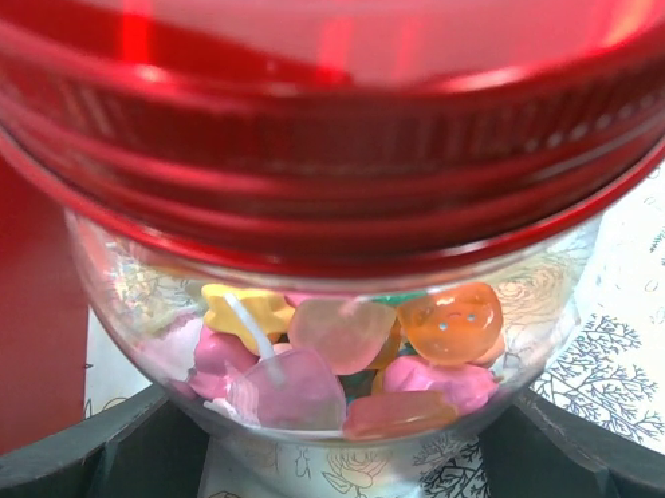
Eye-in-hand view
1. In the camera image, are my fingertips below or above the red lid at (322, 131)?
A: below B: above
A: below
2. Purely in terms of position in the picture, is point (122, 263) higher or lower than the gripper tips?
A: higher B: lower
A: higher
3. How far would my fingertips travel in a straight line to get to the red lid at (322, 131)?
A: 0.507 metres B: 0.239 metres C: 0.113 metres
C: 0.113 metres
